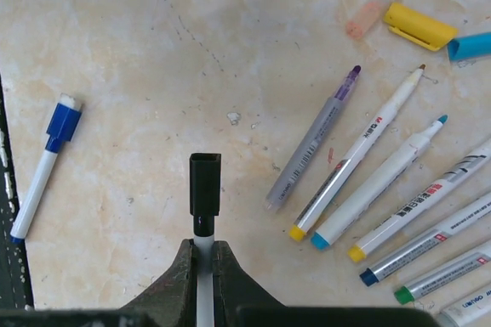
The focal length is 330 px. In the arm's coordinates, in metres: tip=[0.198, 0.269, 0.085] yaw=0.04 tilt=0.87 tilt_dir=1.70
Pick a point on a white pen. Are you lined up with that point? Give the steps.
White pen: at (387, 110)
Where the gripper would land, going straight down: (223, 232)
Gap right in the picture ≈ 0.101 m
Gap up in the picture ≈ 0.076 m
Picture right, in the arm's axes = (cos(yaw), sin(yaw)) = (cos(0.04), sin(0.04)) = (0.999, 0.040)
Picture up, in the arm's axes = (-sin(yaw), cos(yaw)) = (-0.040, 0.999)
Move = gap right × picture right + gap up × picture up = 0.101 × (0.999, 0.040) + 0.076 × (-0.040, 0.999) = (0.098, 0.080) m
New position = tip + move = (0.198, 0.269) + (0.098, 0.080) = (0.296, 0.349) m
Length of the move = √(0.098² + 0.080²) = 0.127 m
Lined up (within 0.02 m)? 0.127 ≥ 0.02, so no
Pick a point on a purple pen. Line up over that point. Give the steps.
Purple pen: at (336, 102)
Where the gripper would land, going straight down: (223, 232)
Gap right in the picture ≈ 0.070 m
Gap up in the picture ≈ 0.081 m
Picture right, in the arm's axes = (cos(yaw), sin(yaw)) = (cos(0.04), sin(0.04)) = (0.999, 0.040)
Picture up, in the arm's axes = (-sin(yaw), cos(yaw)) = (-0.040, 0.999)
Move = gap right × picture right + gap up × picture up = 0.070 × (0.999, 0.040) + 0.081 × (-0.040, 0.999) = (0.067, 0.084) m
New position = tip + move = (0.198, 0.269) + (0.067, 0.084) = (0.265, 0.353) m
Length of the move = √(0.067² + 0.084²) = 0.107 m
Lined up before moving (within 0.02 m)? 0.107 ≥ 0.02, so no
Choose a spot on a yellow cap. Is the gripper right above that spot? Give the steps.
Yellow cap: at (297, 233)
Where the gripper would land, going straight down: (223, 232)
Gap right in the picture ≈ 0.047 m
Gap up in the picture ≈ 0.000 m
Picture right, in the arm's axes = (cos(yaw), sin(yaw)) = (cos(0.04), sin(0.04)) = (0.999, 0.040)
Picture up, in the arm's axes = (-sin(yaw), cos(yaw)) = (-0.040, 0.999)
Move = gap right × picture right + gap up × picture up = 0.047 × (0.999, 0.040) + 0.000 × (-0.040, 0.999) = (0.047, 0.002) m
New position = tip + move = (0.198, 0.269) + (0.047, 0.002) = (0.245, 0.271) m
Length of the move = √(0.047² + 0.002²) = 0.047 m
Lined up (within 0.02 m)? 0.047 ≥ 0.02, so no
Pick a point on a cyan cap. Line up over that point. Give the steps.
Cyan cap: at (469, 47)
Where the gripper would land, going straight down: (223, 232)
Gap right in the picture ≈ 0.146 m
Gap up in the picture ≈ 0.111 m
Picture right, in the arm's axes = (cos(yaw), sin(yaw)) = (cos(0.04), sin(0.04)) = (0.999, 0.040)
Picture up, in the arm's axes = (-sin(yaw), cos(yaw)) = (-0.040, 0.999)
Move = gap right × picture right + gap up × picture up = 0.146 × (0.999, 0.040) + 0.111 × (-0.040, 0.999) = (0.141, 0.117) m
New position = tip + move = (0.198, 0.269) + (0.141, 0.117) = (0.339, 0.386) m
Length of the move = √(0.141² + 0.117²) = 0.183 m
Lined up before moving (within 0.02 m)? 0.183 ≥ 0.02, so no
